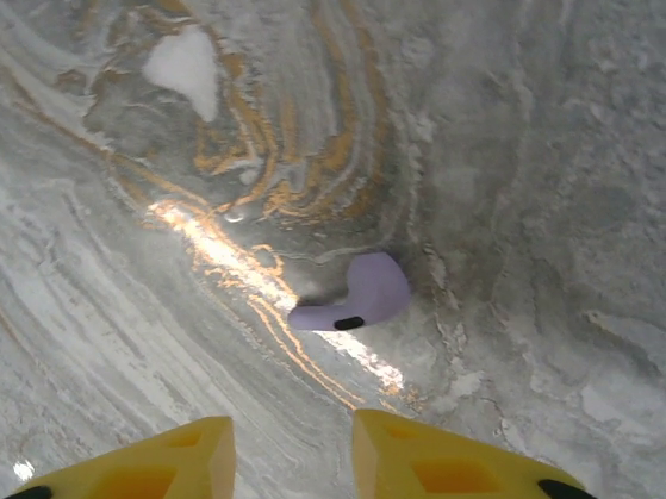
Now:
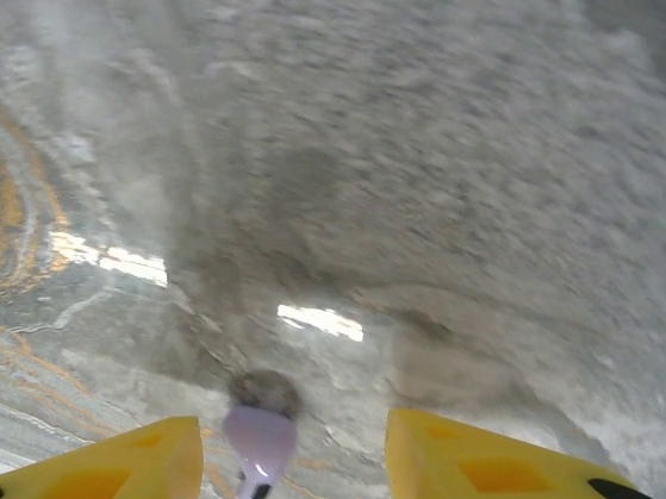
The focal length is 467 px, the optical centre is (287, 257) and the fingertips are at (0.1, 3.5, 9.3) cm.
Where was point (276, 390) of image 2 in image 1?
[476, 374]
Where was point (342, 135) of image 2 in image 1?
[652, 186]
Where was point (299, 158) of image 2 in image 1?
[604, 193]
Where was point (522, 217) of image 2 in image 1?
out of view
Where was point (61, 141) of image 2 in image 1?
[412, 118]
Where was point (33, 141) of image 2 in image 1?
[389, 111]
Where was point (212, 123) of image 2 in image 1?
[547, 143]
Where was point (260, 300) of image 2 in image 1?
[506, 294]
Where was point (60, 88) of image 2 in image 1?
[435, 78]
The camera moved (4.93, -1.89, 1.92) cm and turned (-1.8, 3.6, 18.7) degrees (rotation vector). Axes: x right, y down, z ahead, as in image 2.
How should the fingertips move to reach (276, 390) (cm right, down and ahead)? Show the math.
In image 1: (476, 374)
Lens distortion: small
Without the rotation = (476, 374) rotated by (1.8, -3.6, -18.7) degrees = (466, 296)
Disparity in x = 466 − 276 = 190 px
Pixels from centre = 466 − 287 = 179 px
Depth = (focal length × move right − pixels from centre × move ahead) / disparity = (467 × 4.93 − 179 × 1.92) / 190 = (2302.31 − 343.68) / 190 = 1958.63 / 190 = 10.3 cm
Right of the camera = (x − centre x) × depth / focal length = (276 − 287) × 10.3 / 467 = -0.2 cm
Down from the camera = (y − centre y) × depth / focal length = (390 − 257) × 10.3 / 467 = 2.9 cm
Offset = (right, down, depth) − fingertips = (-0.2, 2.9, 10.3) − (0.1, 3.5, 9.3) = (-0.3, -0.6, 1.0) cm
Would the fingertips close on that exact spot? maybe
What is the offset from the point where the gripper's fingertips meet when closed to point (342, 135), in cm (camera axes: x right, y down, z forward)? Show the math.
In image 1: (652, 186)
Lens distortion: small
Without the rotation = (652, 186) rotated by (1.8, -3.6, -18.7) degrees = (568, 70)
Disparity in x = 568 − 342 = 226 px
Pixels from centre = 568 − 287 = 281 px
Depth = (focal length × move right − pixels from centre × move ahead) / disparity = (467 × 4.93 − 281 × 1.92) / 226 = (2302.31 − 539.52) / 226 = 1762.79 / 226 = 7.8 cm
Right of the camera = (x − centre x) × depth / focal length = (342 − 287) × 7.8 / 467 = 0.9 cm
Down from the camera = (y − centre y) × depth / focal length = (135 − 257) × 7.8 / 467 = -2.0 cm
Offset = (right, down, depth) − fingertips = (0.9, -2.0, 7.8) − (0.1, 3.5, 9.3) = (0.8, -5.5, -1.5) cm
Would the fingertips close on that exact spot? no
